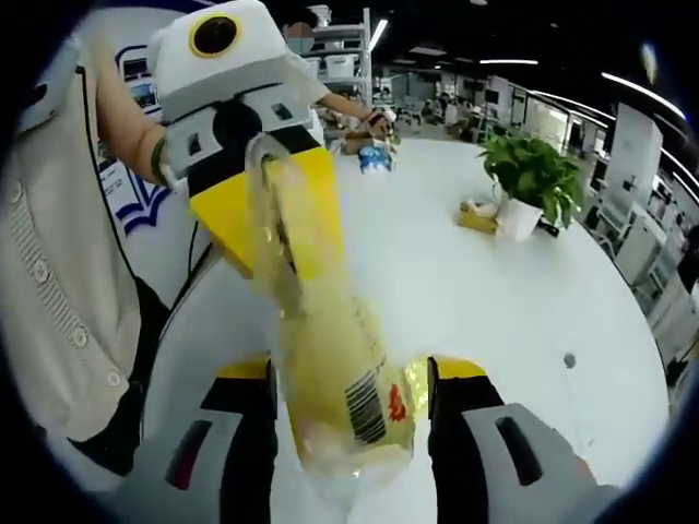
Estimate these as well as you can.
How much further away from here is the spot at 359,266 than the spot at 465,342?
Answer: Close to 16.7 cm.
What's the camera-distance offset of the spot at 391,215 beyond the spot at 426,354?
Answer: It's 33.7 cm deeper.
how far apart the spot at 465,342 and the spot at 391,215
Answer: 44.7 cm
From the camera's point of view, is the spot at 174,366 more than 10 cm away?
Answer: Yep.
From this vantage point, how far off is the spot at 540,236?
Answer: Its depth is about 59.5 cm.
